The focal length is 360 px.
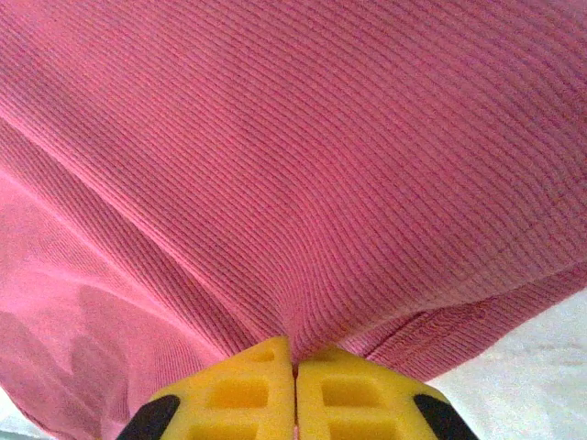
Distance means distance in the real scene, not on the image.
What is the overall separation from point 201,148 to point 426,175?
0.053 metres

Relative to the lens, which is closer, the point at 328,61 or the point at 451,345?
the point at 328,61

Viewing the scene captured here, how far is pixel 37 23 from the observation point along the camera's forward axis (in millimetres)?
96

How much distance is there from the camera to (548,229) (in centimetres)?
6.9

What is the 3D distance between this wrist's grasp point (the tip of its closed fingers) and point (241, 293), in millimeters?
21

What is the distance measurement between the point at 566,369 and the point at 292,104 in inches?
3.95

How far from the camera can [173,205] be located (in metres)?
0.095

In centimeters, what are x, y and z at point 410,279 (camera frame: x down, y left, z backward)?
(1.2, -2.5, -7.6)

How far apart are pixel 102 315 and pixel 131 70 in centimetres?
13.3

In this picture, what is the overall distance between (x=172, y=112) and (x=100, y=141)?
24 millimetres

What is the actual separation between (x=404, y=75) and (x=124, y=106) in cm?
7.0

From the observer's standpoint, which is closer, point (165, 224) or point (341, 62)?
point (341, 62)

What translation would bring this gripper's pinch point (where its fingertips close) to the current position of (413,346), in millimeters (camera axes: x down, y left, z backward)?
(0, -33, -6)

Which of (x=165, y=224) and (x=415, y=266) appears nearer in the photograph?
(x=415, y=266)

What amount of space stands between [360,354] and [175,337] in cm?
8.7

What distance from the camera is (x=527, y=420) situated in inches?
4.28

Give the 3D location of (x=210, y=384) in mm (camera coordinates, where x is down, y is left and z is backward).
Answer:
(31, 15, -67)

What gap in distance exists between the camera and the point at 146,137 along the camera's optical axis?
94 mm

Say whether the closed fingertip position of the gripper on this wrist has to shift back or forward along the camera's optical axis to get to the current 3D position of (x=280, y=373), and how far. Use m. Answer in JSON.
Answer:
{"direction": "back", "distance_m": 0.022}

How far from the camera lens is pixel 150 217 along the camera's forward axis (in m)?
0.096

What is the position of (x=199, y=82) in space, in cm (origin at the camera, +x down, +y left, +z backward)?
(-3.3, 2.1, -8.5)

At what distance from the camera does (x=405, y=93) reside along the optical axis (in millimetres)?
69

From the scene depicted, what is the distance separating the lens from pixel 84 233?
0.108 meters

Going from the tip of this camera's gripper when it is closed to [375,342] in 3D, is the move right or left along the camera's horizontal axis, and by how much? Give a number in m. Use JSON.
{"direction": "right", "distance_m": 0.023}

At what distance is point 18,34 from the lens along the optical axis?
0.097 meters
